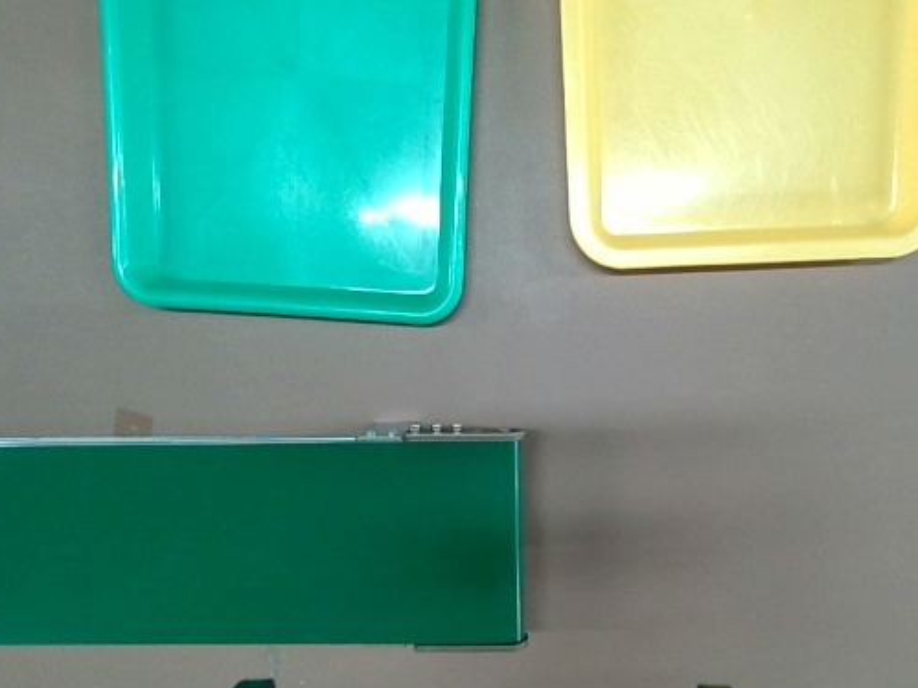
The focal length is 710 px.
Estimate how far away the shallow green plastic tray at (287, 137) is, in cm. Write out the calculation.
Actual size ≈ 25.4 cm
Opposite edges: (109, 161), (468, 161)
Size in the image = 468 − 109 = 359 px
Depth = focal length × actual size ÷ size in the image = 710 × 25.4 ÷ 359 = 50.2 cm
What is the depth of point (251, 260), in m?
0.532
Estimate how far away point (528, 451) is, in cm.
55.9
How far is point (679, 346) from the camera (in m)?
0.543
